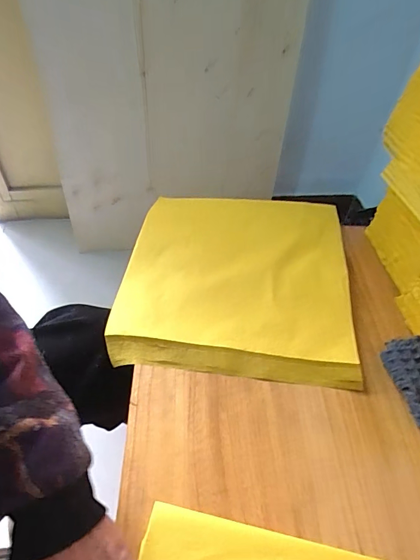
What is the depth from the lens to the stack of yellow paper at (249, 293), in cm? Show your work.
Opposite edges: (105, 328), (355, 328)
Physical size across the view ≈ 35.1 cm
Size in pixels = 355 − 105 = 250 px
Focal length ≈ 380 px
Distance = focal length × physical size ÷ size in pixels = 380 × 35.1 ÷ 250 = 53.4 cm
